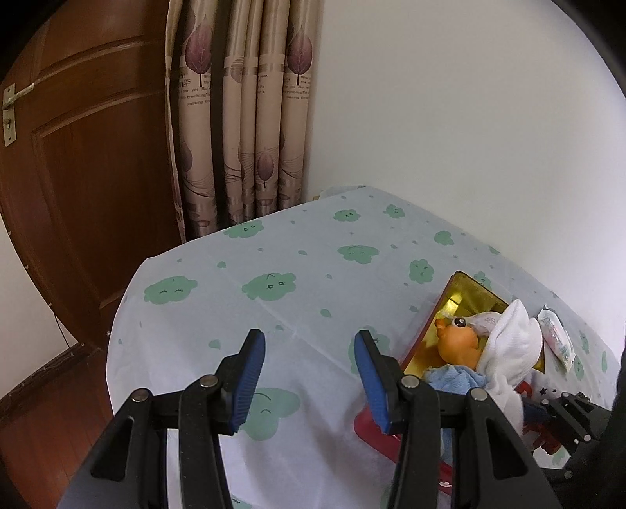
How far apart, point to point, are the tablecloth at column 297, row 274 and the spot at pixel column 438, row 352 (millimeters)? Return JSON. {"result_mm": 196}
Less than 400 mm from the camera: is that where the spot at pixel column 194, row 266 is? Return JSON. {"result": true}
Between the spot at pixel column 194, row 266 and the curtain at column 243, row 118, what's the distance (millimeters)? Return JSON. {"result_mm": 477}
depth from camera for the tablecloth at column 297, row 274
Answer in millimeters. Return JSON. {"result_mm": 303}
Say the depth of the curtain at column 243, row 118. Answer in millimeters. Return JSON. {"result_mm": 536}
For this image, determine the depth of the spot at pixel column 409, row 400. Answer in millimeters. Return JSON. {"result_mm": 66}
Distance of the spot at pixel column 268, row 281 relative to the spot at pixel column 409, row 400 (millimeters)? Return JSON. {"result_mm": 235}
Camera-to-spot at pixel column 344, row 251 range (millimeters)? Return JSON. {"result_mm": 359}
